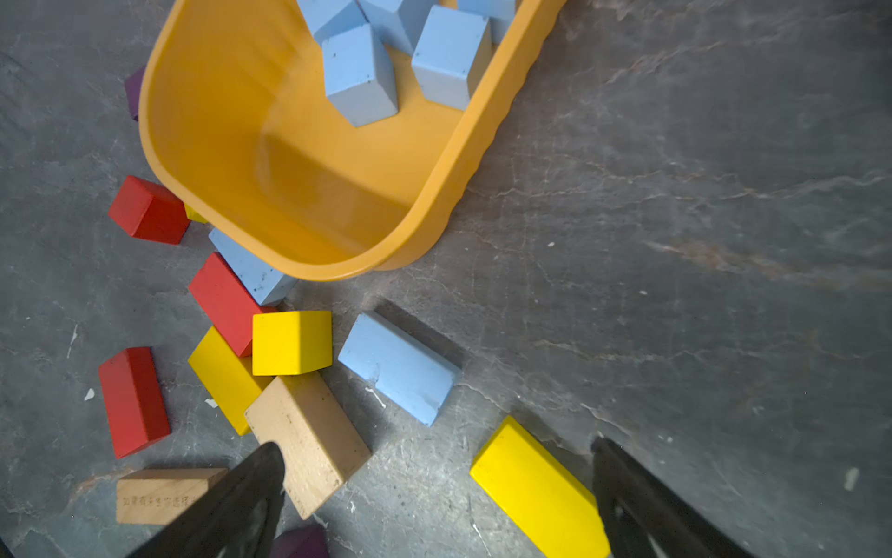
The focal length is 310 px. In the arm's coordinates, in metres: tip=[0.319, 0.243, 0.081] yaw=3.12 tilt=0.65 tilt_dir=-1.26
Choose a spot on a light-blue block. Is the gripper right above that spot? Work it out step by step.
Light-blue block: at (382, 353)
Going straight down, the gripper lands at: (470, 401)
Error right in the picture ≈ -0.044 m
Error up in the picture ≈ 0.023 m
Picture right, in the arm's axes = (cos(yaw), sin(yaw)) = (cos(3.12), sin(3.12)) = (-1.000, 0.022)
Picture up, in the arm's axes = (-sin(yaw), cos(yaw)) = (-0.022, -1.000)
Move = error right × picture right + error up × picture up = -0.044 × (-1.000, 0.022) + 0.023 × (-0.022, -1.000) = (0.043, -0.024) m
Target = tip + move = (0.319, 0.243) + (0.043, -0.024) = (0.362, 0.219) m
Distance to move = √(0.043² + (-0.024)²) = 0.049 m
Lined up (within 0.02 m)? 0.049 ≥ 0.02, so no
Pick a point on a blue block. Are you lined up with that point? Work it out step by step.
Blue block: at (267, 283)
Going straight down, the gripper lands at: (470, 401)
Error right in the picture ≈ -0.117 m
Error up in the picture ≈ 0.058 m
Picture right, in the arm's axes = (cos(yaw), sin(yaw)) = (cos(3.12), sin(3.12)) = (-1.000, 0.022)
Picture up, in the arm's axes = (-sin(yaw), cos(yaw)) = (-0.022, -1.000)
Move = error right × picture right + error up × picture up = -0.117 × (-1.000, 0.022) + 0.058 × (-0.022, -1.000) = (0.116, -0.061) m
Target = tip + move = (0.319, 0.243) + (0.116, -0.061) = (0.435, 0.182) m
Distance to move = √(0.116² + (-0.061)²) = 0.131 m
Lined up (within 0.02 m)? 0.131 ≥ 0.02, so no
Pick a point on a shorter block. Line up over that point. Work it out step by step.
Shorter block: at (295, 415)
Going straight down, the gripper lands at: (470, 401)
Error right in the picture ≈ -0.083 m
Error up in the picture ≈ -0.005 m
Picture right, in the arm's axes = (cos(yaw), sin(yaw)) = (cos(3.12), sin(3.12)) = (-1.000, 0.022)
Picture up, in the arm's axes = (-sin(yaw), cos(yaw)) = (-0.022, -1.000)
Move = error right × picture right + error up × picture up = -0.083 × (-1.000, 0.022) + (-0.005) × (-0.022, -1.000) = (0.083, 0.003) m
Target = tip + move = (0.319, 0.243) + (0.083, 0.003) = (0.402, 0.246) m
Distance to move = √(0.083² + 0.003²) = 0.083 m
Lined up already (within 0.02 m)? 0.083 ≥ 0.02, so no
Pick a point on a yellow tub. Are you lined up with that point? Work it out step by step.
Yellow tub: at (336, 198)
Going straight down, the gripper lands at: (470, 401)
Error right in the picture ≈ -0.080 m
Error up in the picture ≈ 0.107 m
Picture right, in the arm's axes = (cos(yaw), sin(yaw)) = (cos(3.12), sin(3.12)) = (-1.000, 0.022)
Picture up, in the arm's axes = (-sin(yaw), cos(yaw)) = (-0.022, -1.000)
Move = error right × picture right + error up × picture up = -0.080 × (-1.000, 0.022) + 0.107 × (-0.022, -1.000) = (0.078, -0.109) m
Target = tip + move = (0.319, 0.243) + (0.078, -0.109) = (0.397, 0.134) m
Distance to move = √(0.078² + (-0.109)²) = 0.134 m
Lined up (within 0.02 m)? 0.134 ≥ 0.02, so no
